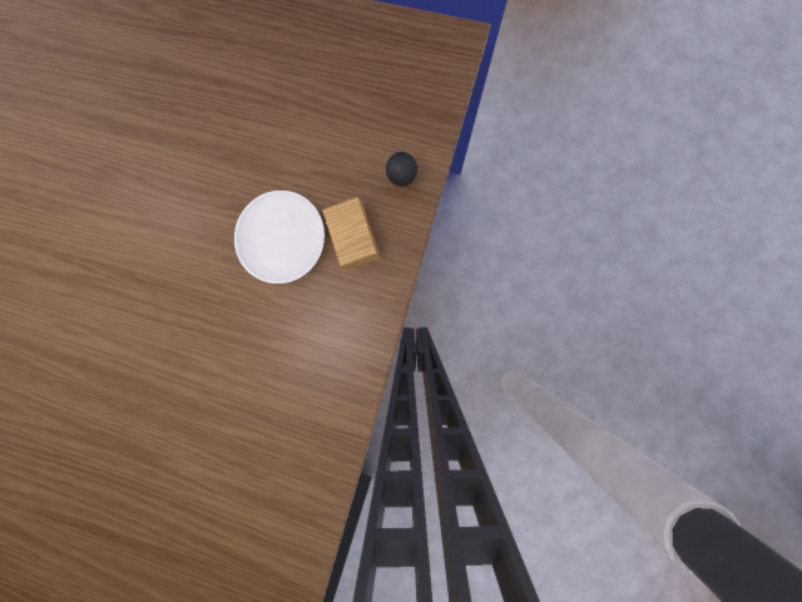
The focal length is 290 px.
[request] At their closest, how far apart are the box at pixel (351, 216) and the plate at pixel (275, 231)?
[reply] 1cm
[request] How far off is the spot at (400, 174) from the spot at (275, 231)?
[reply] 20cm
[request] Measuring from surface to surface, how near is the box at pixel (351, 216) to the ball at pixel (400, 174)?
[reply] 5cm
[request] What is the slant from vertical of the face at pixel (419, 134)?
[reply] 90°
